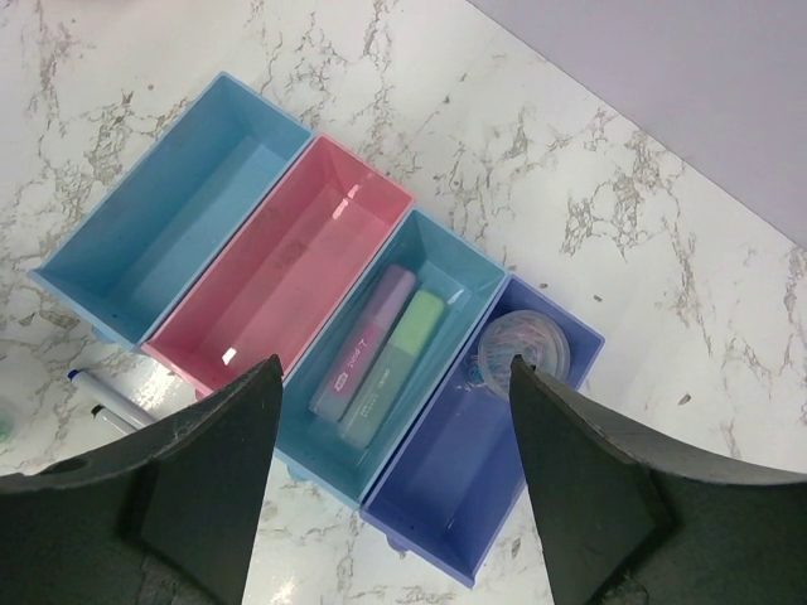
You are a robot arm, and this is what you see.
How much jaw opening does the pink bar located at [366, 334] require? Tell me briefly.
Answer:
Something like 24 mm.
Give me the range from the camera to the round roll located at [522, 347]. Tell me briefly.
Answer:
About 321 mm from the camera.
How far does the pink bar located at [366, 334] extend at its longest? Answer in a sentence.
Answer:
It comes to about 116 mm.
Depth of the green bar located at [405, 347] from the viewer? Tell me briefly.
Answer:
Maybe 343 mm.
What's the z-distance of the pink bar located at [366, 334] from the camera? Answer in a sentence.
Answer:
I'd estimate 341 mm.
